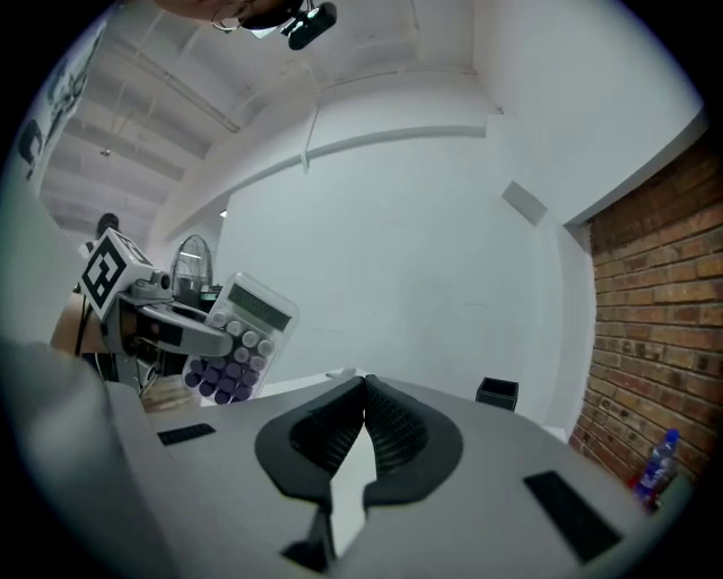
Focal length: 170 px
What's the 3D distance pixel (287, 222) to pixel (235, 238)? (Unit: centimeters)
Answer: 69.3 centimeters
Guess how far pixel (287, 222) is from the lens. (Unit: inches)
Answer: 47.1 inches
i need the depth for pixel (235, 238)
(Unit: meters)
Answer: 1.401 meters
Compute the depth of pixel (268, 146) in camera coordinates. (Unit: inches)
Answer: 54.8 inches
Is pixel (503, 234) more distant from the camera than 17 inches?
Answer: yes
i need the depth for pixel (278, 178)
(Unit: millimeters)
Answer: 1316 millimeters
